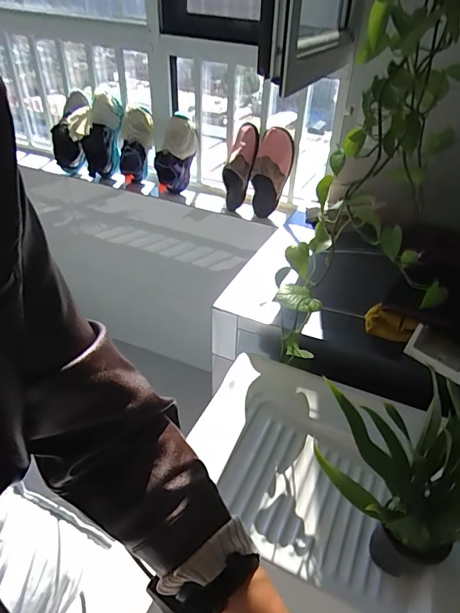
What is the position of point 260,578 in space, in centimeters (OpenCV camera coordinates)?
(2.4, 22.0, 32.6)

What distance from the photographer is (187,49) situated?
1313 millimetres

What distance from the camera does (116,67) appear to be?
1.437 metres

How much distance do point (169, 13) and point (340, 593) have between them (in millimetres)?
1459

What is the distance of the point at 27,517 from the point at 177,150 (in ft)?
3.836

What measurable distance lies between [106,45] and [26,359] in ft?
4.779

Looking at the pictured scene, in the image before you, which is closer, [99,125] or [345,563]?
[345,563]

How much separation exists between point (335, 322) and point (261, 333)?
14.1cm

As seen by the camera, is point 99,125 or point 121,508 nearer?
point 121,508

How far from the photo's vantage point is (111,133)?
1495 mm

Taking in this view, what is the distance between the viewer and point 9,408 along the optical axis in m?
0.275

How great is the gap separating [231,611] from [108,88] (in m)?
1.523

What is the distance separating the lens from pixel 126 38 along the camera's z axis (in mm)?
1396

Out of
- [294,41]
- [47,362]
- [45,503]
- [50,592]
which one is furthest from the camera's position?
[294,41]

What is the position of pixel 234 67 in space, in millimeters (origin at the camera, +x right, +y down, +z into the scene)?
(18, -695, 1313)

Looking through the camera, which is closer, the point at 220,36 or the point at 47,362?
the point at 47,362

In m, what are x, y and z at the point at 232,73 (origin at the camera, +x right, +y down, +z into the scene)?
(0.012, -0.689, 1.333)

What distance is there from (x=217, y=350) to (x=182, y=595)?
1.750 feet

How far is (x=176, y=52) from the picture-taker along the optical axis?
1336mm

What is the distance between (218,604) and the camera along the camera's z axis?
12.48 inches

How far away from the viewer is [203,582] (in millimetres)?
311

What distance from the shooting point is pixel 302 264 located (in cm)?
57.4

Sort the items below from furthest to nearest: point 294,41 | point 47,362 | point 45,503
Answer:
point 294,41
point 45,503
point 47,362
